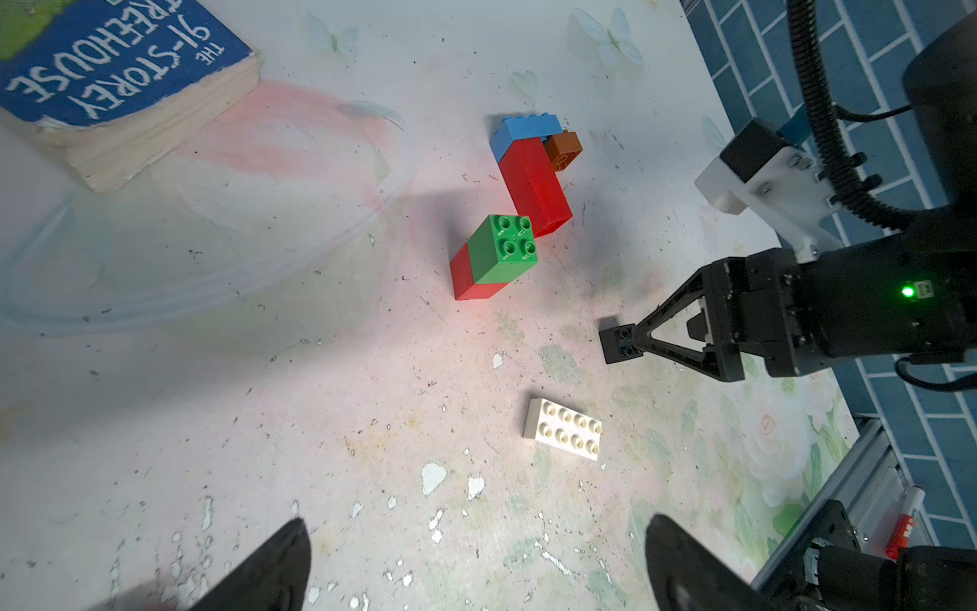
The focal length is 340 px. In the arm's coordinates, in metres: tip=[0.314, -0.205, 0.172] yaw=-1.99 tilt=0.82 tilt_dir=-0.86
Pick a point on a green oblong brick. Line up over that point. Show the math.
Green oblong brick: at (500, 243)
Where the gripper would land: (379, 462)
Offset right in the image ~ 0.054 m
Offset up in the image ~ 0.130 m
Image right, in the arm's axes = (cos(yaw), sin(yaw)) = (cos(-1.99), sin(-1.99)) = (-0.407, -0.913)
Image up, in the arm's axes = (-sin(yaw), cos(yaw)) = (0.913, -0.407)
Move = offset right * image right + offset up * image up = 0.054 * (-0.407, -0.913) + 0.130 * (0.913, -0.407) = (0.097, -0.102) m
New position = tip + move = (0.314, -0.205) + (0.097, -0.102) = (0.411, -0.307) m
Distance to move = sqrt(0.097**2 + (-0.102)**2) = 0.141 m
Lined up already (within 0.02 m)? 0.141 >= 0.02, so no
